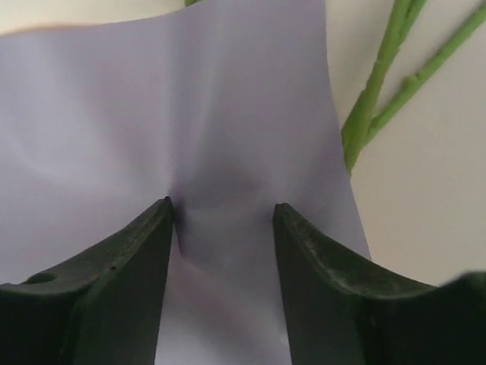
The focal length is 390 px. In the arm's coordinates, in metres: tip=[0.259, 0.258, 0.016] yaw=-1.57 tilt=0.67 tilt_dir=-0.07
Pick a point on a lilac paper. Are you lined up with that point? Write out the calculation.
Lilac paper: pixel (50, 134)
Spot straight below the gripper: (221, 210)
Error right in the image ≈ -0.064 m
Error up in the image ≈ 0.030 m
Image right, in the arm's axes = (cos(yaw), sin(yaw)) = (cos(-1.57), sin(-1.57)) = (0.001, -1.000)
Image up, in the arm's axes = (-sin(yaw), cos(yaw)) = (1.000, 0.001)
Move = error right × image right + error up × image up = -0.064 × (0.001, -1.000) + 0.030 × (1.000, 0.001) = (0.030, 0.064) m
Goal = tip + move = (0.259, 0.258) + (0.030, 0.064) = (0.289, 0.322) m
Distance to move = √(0.030² + 0.064²) = 0.071 m
Lined up (within 0.02 m)? 0.071 ≥ 0.02, so no
